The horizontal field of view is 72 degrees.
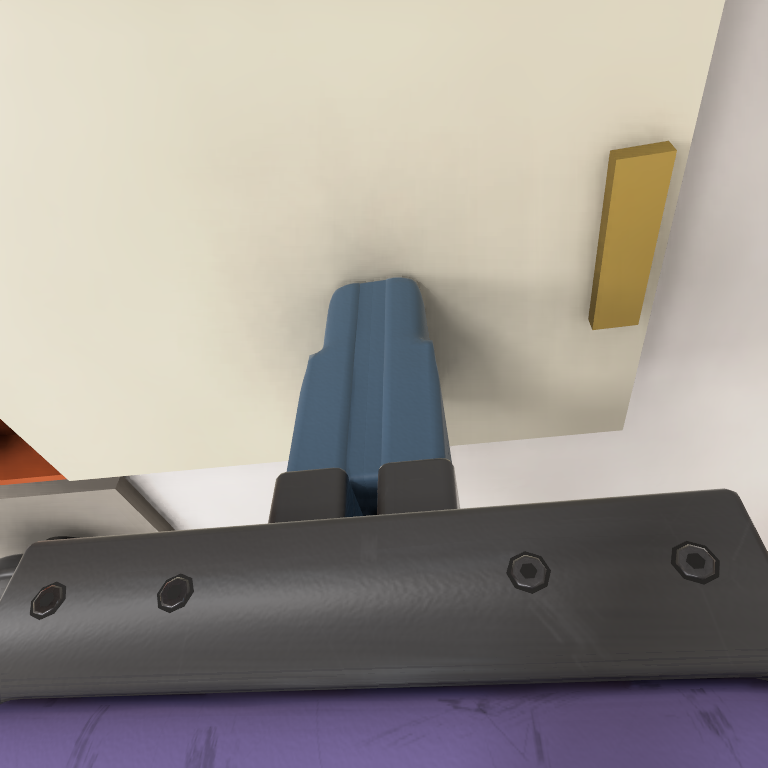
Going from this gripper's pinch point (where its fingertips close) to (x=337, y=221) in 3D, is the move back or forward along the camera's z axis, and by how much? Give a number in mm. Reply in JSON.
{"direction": "back", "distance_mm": 24}

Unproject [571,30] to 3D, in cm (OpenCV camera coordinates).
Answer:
(2.9, -5.5, 8.3)

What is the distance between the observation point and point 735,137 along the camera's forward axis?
0.428ft

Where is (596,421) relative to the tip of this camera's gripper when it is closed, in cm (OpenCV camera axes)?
(6.0, 2.1, 2.1)

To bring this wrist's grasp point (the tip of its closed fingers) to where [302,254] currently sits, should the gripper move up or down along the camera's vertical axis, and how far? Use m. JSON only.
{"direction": "up", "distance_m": 0.017}

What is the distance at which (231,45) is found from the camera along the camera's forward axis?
85 mm

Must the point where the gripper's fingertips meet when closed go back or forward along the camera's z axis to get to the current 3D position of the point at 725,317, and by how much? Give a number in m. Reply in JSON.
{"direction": "forward", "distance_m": 0.041}

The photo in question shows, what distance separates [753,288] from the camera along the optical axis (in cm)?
16.3

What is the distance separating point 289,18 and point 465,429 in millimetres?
109

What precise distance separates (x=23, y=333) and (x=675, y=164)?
0.150m

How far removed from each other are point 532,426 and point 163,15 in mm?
127

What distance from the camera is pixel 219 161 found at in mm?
99

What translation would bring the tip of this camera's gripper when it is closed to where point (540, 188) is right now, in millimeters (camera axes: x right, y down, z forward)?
(29, -27, -30)

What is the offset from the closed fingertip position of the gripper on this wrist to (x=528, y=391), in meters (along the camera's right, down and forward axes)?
(0.038, 0.012, 0.012)

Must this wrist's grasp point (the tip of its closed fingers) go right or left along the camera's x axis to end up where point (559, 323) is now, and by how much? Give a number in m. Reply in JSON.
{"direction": "right", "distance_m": 0.041}

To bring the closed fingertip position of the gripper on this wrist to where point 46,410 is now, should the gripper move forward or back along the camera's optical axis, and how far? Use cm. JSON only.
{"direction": "forward", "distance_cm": 2.2}

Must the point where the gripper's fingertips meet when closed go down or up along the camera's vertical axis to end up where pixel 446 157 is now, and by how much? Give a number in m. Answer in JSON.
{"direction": "up", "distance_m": 0.031}

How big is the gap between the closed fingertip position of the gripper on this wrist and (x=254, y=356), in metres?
0.035

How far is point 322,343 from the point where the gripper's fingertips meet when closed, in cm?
1.6

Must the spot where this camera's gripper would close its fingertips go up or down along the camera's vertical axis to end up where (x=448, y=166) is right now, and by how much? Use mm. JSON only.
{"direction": "up", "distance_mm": 30}
